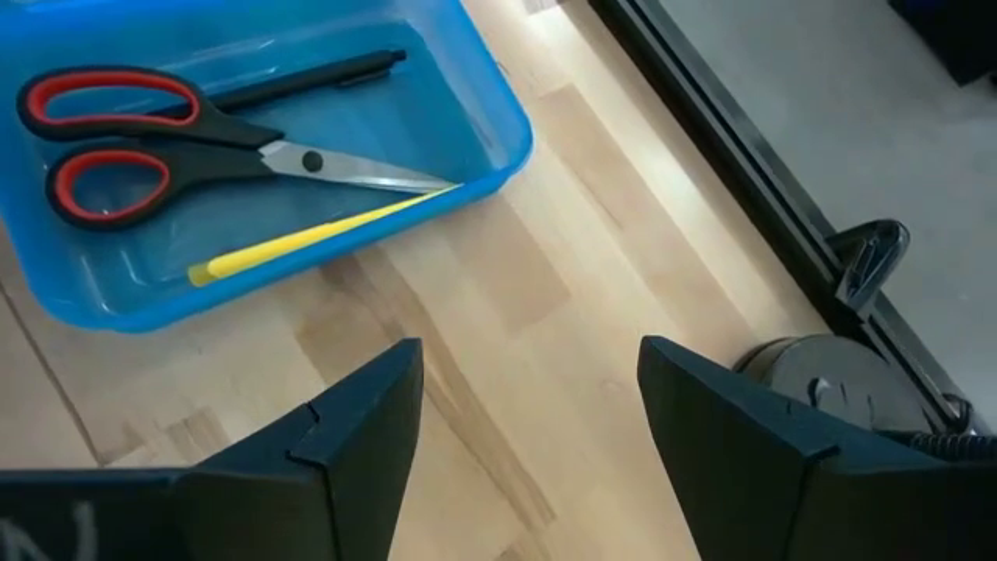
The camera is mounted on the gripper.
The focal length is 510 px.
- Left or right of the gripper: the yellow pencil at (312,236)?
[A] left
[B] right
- A
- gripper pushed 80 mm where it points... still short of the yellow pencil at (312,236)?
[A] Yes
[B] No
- A
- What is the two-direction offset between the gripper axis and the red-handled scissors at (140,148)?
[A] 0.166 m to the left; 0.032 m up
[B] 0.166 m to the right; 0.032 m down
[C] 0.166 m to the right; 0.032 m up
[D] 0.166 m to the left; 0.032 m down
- A
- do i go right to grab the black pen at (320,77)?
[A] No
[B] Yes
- A
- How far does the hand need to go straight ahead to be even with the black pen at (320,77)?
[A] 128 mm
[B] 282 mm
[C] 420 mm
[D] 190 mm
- D
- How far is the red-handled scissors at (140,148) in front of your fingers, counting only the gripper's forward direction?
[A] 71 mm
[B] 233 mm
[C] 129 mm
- C
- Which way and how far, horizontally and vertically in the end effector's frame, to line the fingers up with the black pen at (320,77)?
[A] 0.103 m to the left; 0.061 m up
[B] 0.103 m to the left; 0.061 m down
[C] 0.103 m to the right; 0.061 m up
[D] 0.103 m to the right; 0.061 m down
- A
